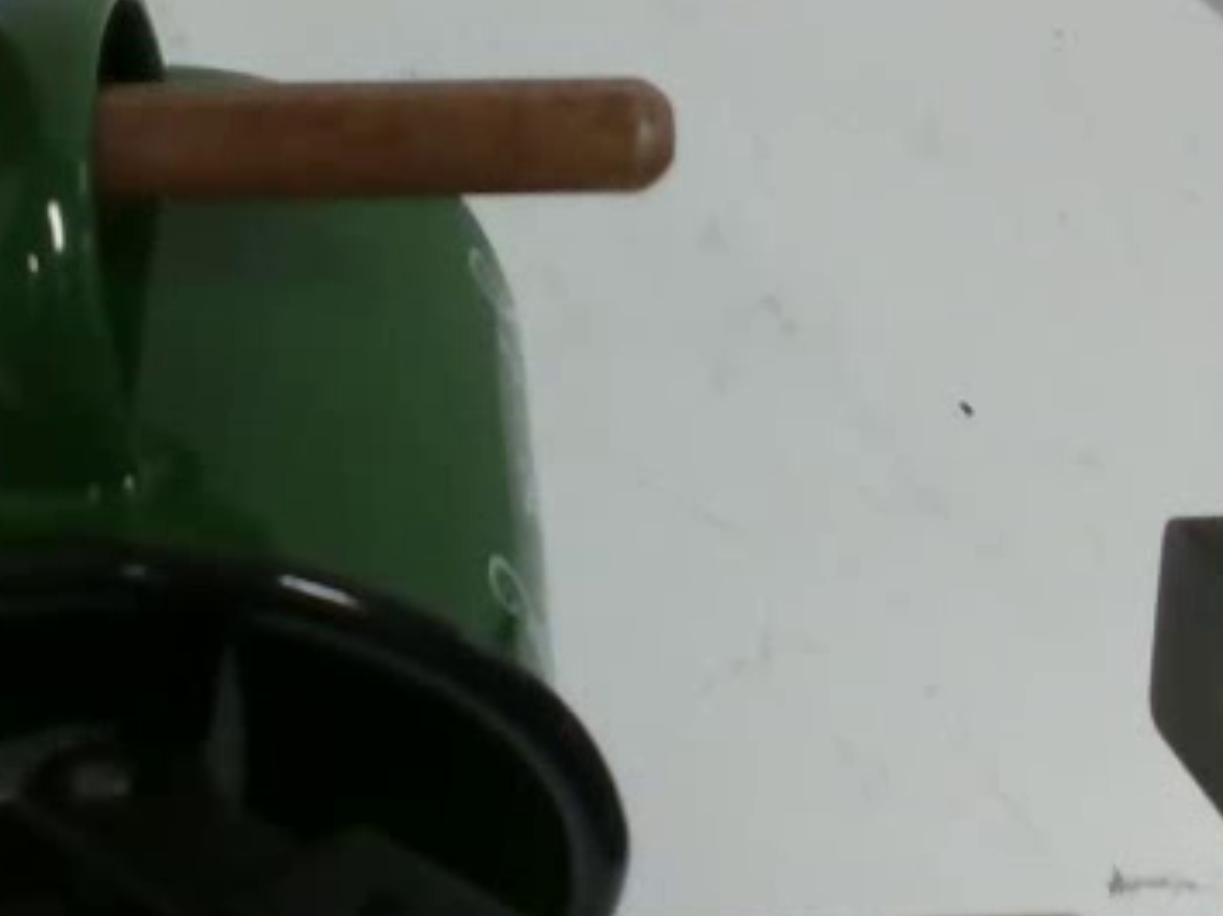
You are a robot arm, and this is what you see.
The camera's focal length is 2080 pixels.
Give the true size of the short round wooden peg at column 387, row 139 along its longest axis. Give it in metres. It's about 0.044 m long.
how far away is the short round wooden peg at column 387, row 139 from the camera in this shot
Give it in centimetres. The depth is 16.1 cm.
